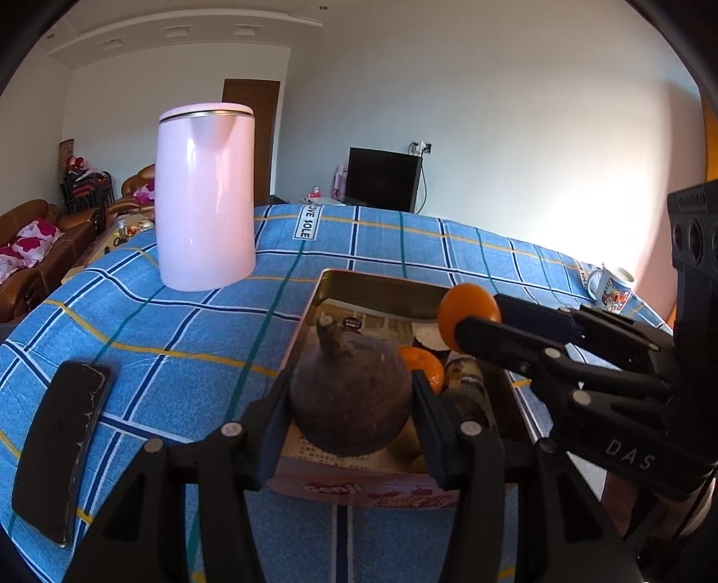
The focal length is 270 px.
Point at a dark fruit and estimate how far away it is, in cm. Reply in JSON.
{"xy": [350, 391], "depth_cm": 8.5}
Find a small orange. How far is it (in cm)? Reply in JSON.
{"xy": [465, 300], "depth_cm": 12.9}
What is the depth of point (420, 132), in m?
1.550
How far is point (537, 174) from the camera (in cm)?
101.4
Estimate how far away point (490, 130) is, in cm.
113.9
